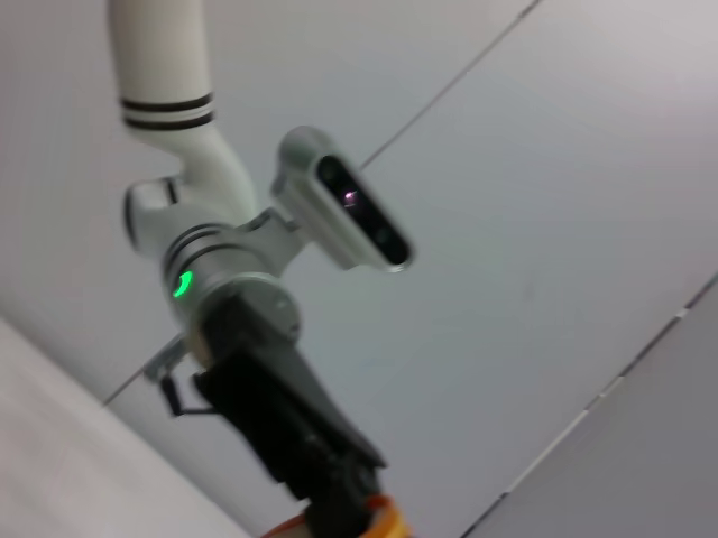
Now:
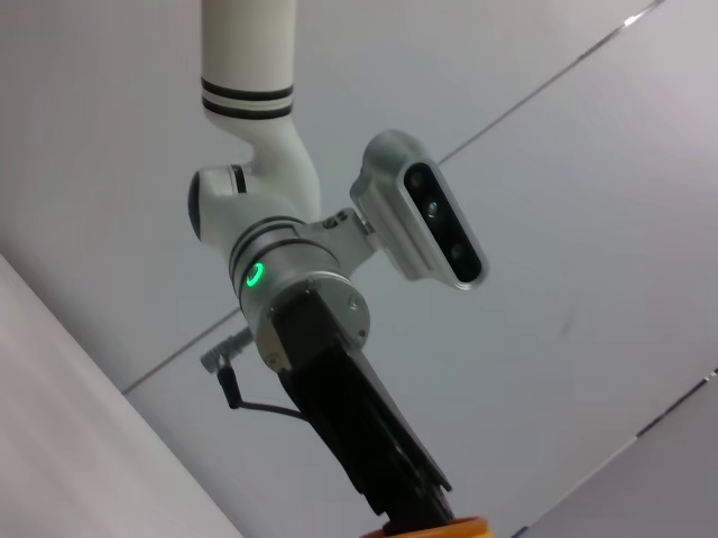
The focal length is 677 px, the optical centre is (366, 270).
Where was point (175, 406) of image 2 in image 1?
[158, 409]
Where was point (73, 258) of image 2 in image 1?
[38, 278]
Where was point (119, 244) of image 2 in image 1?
[81, 259]
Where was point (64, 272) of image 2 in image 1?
[31, 293]
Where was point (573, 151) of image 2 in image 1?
[519, 115]
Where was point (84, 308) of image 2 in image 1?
[55, 325]
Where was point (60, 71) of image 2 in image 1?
out of view
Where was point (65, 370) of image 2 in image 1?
[40, 388]
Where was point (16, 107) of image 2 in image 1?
out of view
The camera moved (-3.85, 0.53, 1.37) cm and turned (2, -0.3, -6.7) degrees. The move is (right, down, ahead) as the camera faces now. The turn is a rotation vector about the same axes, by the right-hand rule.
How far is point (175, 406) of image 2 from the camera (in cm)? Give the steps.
Same point in image 1: (158, 409)
Lens distortion: small
Corrected for the turn = (158, 409) rotated by (-2, 0.3, 6.7) degrees = (144, 408)
Shift in x = 144 - 175 = -31 px
Pixels from centre = 144 - 366 = -222 px
Depth = (focal length · move right - pixels from centre · move ahead) / shift = (677 · (-3.85) - (-222) · 1.37) / (-31) = (-2606.45 - (-304.14)) / (-31) = -2302.31 / (-31) = 74.3 cm
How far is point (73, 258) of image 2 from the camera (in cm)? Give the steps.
Same point in image 1: (38, 278)
Lens distortion: small
Corrected for the turn = (38, 278) rotated by (-2, 0.3, 6.7) degrees = (42, 264)
Shift in x = 42 - 73 = -31 px
Pixels from centre = 42 - 366 = -324 px
Depth = (focal length · move right - pixels from centre · move ahead) / shift = (677 · (-3.85) - (-324) · 1.37) / (-31) = (-2606.45 - (-443.88)) / (-31) = -2162.57 / (-31) = 69.8 cm
